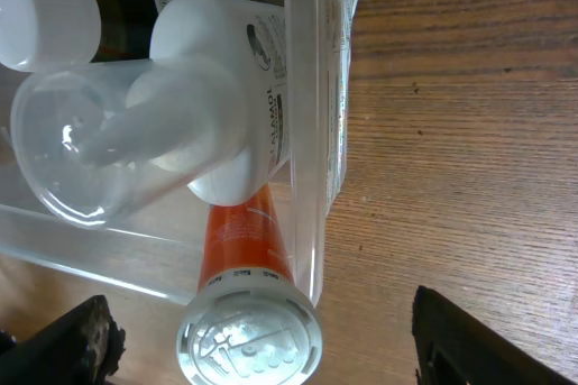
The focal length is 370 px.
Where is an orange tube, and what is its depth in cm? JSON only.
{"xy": [244, 238], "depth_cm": 10.5}
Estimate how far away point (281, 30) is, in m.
0.117
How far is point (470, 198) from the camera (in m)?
0.173
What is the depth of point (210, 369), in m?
0.084
